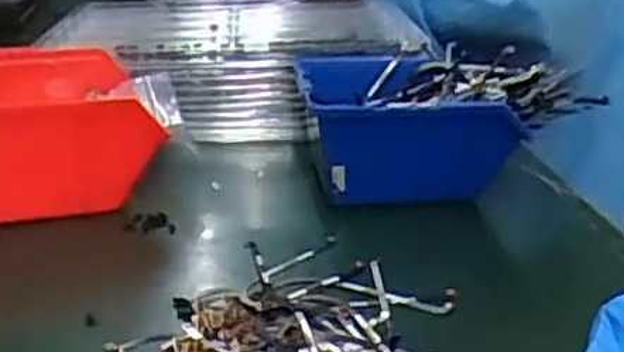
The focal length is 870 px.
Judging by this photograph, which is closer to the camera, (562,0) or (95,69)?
(95,69)

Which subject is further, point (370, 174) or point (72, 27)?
point (72, 27)

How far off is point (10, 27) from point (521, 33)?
0.486m

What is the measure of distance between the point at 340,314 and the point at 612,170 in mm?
674

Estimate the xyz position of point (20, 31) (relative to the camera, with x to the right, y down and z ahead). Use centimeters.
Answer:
(-28.6, -14.1, 85.8)

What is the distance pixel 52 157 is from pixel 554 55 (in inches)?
17.93

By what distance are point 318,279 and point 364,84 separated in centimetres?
17.7

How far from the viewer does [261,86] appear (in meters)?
0.575

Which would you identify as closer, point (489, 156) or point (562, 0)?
point (489, 156)

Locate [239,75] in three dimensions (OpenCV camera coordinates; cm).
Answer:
(-4.8, -6.6, 57.4)

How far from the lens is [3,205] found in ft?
1.478

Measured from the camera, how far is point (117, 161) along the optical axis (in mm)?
463

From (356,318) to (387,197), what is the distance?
132mm

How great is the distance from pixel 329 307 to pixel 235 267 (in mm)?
61

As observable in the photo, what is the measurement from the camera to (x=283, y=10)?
71.9cm

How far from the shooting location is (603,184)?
95.7 centimetres

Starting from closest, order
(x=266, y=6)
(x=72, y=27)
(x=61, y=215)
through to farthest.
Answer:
(x=61, y=215)
(x=72, y=27)
(x=266, y=6)

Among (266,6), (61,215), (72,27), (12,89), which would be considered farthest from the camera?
(266,6)

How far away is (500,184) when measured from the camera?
0.490 meters

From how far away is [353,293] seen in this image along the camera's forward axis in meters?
0.393

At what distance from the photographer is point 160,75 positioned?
54.9cm

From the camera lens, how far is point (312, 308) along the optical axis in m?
0.378

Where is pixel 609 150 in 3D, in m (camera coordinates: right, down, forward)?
(0.322, -0.028, 0.944)
